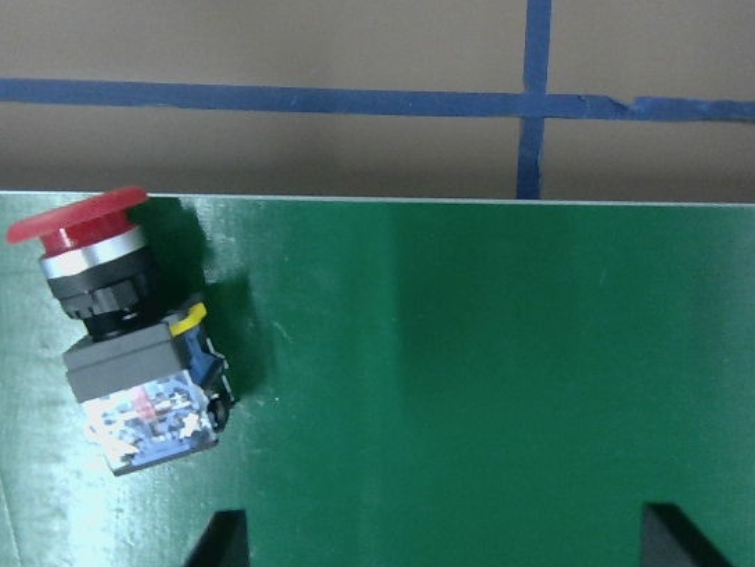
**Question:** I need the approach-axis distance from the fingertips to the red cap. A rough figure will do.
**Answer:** 1 inch.

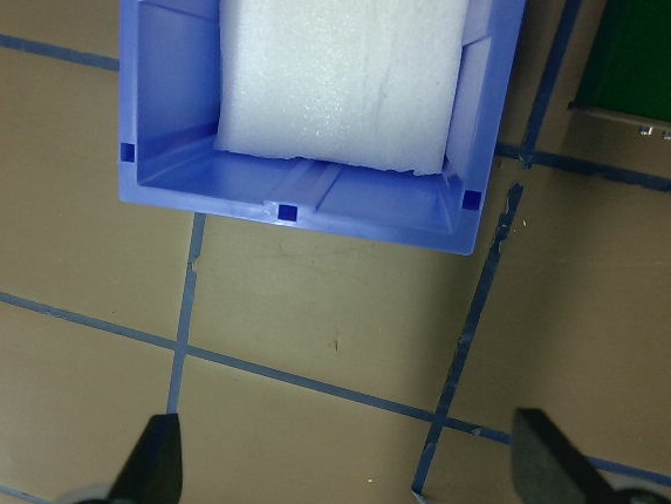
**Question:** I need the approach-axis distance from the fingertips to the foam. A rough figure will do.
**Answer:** 9 inches.

